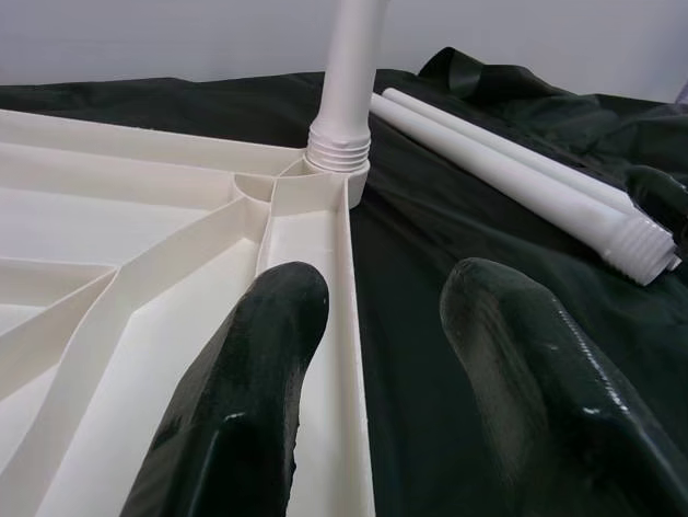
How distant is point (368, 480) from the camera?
5.99 inches

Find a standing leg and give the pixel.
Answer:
[351,82]

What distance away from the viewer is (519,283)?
7.7 centimetres

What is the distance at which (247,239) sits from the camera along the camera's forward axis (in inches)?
11.70

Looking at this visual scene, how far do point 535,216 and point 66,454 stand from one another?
15.55 inches

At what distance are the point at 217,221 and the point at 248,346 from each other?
217mm

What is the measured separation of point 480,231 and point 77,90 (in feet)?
1.362

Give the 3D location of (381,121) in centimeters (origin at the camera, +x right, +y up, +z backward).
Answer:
(4.8, 17.6, -56.7)

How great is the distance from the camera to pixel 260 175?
31.5cm

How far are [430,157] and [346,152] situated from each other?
209mm

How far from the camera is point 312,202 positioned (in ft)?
1.050

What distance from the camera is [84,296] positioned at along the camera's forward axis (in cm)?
19.7

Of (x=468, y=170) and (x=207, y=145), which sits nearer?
(x=207, y=145)

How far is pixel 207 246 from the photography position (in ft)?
0.877

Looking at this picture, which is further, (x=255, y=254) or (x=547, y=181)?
(x=547, y=181)

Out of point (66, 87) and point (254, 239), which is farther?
point (66, 87)

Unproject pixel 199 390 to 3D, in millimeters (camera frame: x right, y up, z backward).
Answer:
(-20, -18, -61)

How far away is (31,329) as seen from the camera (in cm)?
18.0
